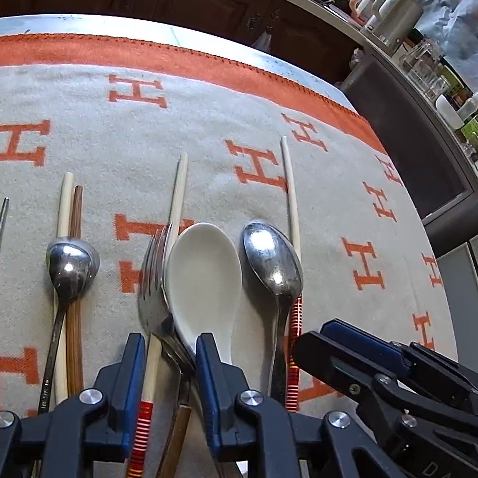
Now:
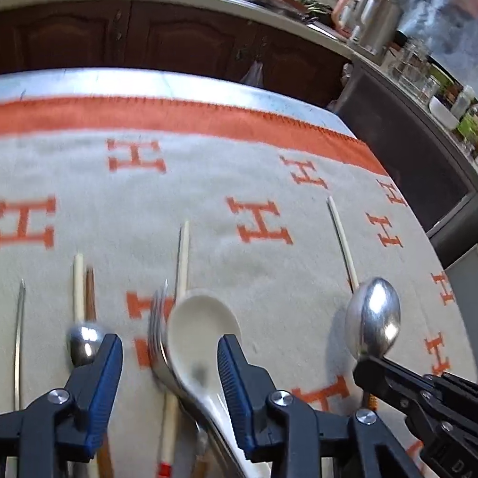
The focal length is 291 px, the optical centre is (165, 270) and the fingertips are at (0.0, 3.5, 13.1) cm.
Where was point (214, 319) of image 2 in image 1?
[211, 260]
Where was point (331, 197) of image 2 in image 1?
[330, 159]
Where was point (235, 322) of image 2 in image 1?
[231, 263]
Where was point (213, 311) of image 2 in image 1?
[210, 253]
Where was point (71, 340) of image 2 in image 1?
[51, 257]
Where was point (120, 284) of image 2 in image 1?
[109, 205]
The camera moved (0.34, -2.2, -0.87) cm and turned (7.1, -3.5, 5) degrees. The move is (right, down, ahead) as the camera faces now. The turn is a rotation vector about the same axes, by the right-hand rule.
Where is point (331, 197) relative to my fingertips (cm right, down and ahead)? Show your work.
Same point in image 1: (330, 159)
Lens distortion: too large to triangulate
Estimated depth ≈ 25.9 cm
Right of the camera ≈ 17.2 cm
Down from the camera ≈ -7.5 cm
From the fingertips = (right, down, depth) - fingertips = (17.2, -7.5, 25.9) - (0.0, 3.5, 13.1) = (17.2, -11.0, 12.8) cm
Would the fingertips close on that exact spot? no
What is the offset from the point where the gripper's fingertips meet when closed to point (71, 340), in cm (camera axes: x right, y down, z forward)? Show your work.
Same point in image 1: (51, 257)
Lens distortion: too large to triangulate
Estimated depth ≈ 14.0 cm
Right of the camera ≈ -4.9 cm
Down from the camera ≈ 3.6 cm
From the fingertips = (right, down, depth) - fingertips = (-4.9, 3.6, 14.0) - (0.0, 3.5, 13.1) = (-4.9, 0.1, 0.9) cm
Would the fingertips close on that exact spot? maybe
